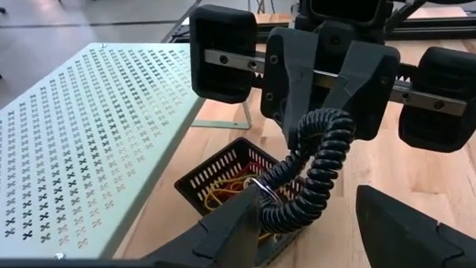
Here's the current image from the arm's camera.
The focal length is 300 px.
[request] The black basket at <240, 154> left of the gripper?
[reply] Yes.
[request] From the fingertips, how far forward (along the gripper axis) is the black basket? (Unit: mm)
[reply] About 301 millimeters.
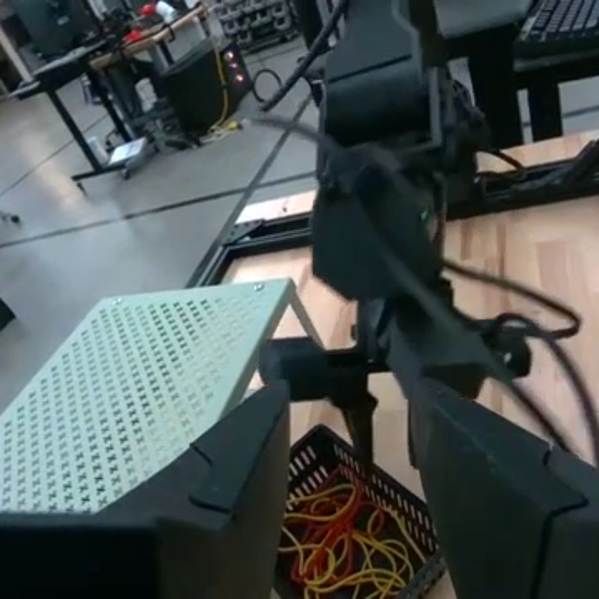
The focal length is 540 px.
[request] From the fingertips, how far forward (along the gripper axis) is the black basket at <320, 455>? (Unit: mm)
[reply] About 304 millimeters.
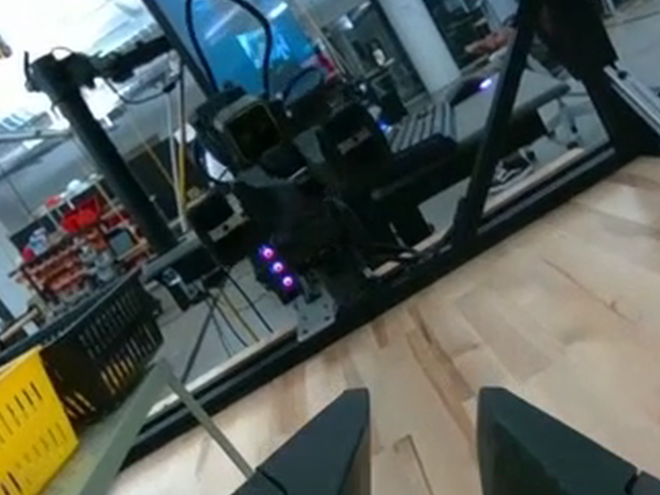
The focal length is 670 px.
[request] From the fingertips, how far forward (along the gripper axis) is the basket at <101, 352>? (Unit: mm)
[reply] About 267 millimeters.
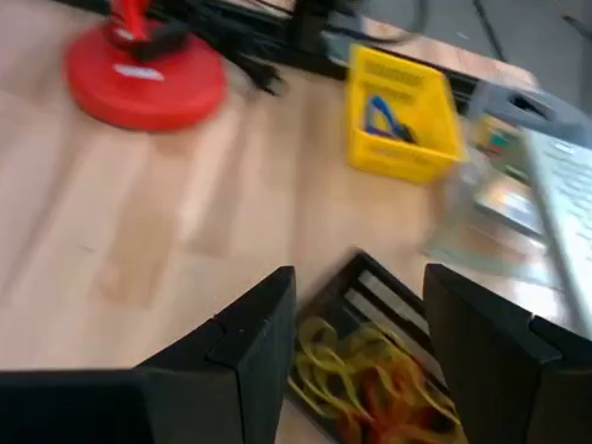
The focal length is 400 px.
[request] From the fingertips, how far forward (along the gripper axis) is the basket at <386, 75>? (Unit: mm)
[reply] About 408 millimeters.
